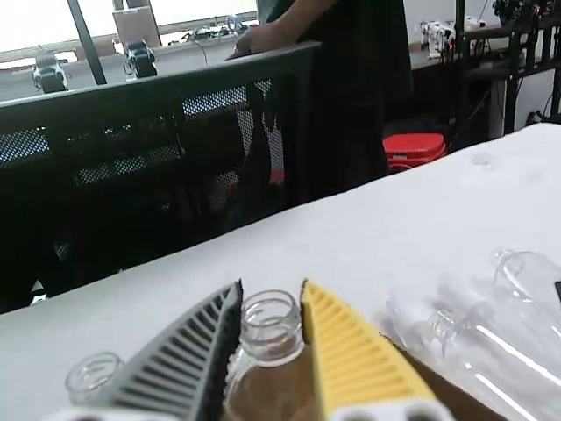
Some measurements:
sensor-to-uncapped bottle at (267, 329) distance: 0.12 metres.
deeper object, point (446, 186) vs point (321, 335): Point (446, 186).
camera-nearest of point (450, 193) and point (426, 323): Point (426, 323).
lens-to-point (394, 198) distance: 0.51 metres.
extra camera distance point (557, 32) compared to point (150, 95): 1.42 metres.
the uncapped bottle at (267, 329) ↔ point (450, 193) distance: 0.42 metres.
